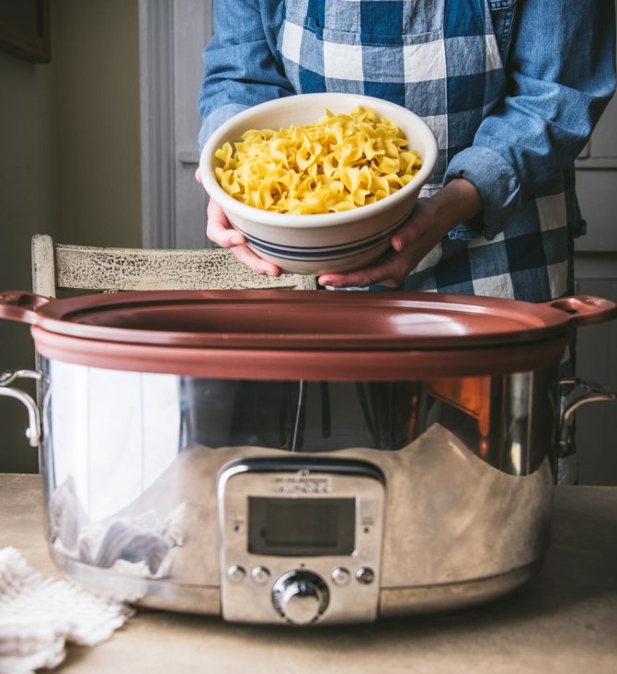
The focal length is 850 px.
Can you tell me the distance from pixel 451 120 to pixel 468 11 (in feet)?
0.41

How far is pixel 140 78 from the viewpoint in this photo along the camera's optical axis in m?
1.98

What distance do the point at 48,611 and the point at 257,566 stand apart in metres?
0.16

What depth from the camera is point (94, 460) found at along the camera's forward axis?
1.80 feet

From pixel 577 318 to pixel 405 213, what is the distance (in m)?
0.23

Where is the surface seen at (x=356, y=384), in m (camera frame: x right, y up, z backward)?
(0.03, -0.03, -0.51)

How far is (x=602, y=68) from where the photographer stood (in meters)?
1.00

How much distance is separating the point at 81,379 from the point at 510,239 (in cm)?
68

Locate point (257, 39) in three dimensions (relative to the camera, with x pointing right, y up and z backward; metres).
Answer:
(-0.07, 0.39, -1.12)

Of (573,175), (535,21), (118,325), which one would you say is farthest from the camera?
(573,175)

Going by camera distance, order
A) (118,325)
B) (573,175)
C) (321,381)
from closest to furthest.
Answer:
(321,381) → (118,325) → (573,175)

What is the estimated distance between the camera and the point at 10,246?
1670 millimetres

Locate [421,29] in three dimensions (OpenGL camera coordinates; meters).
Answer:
(0.13, 0.36, -1.01)

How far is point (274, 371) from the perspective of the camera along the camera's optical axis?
50 centimetres

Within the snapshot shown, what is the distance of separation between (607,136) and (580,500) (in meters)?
1.40

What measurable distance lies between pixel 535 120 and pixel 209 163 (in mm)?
380

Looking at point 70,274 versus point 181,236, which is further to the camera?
point 181,236

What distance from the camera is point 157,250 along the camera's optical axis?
1.28 metres

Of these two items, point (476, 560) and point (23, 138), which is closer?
point (476, 560)

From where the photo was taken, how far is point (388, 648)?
555 millimetres

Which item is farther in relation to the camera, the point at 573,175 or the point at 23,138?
the point at 23,138

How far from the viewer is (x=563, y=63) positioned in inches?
38.0

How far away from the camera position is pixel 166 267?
1.28m
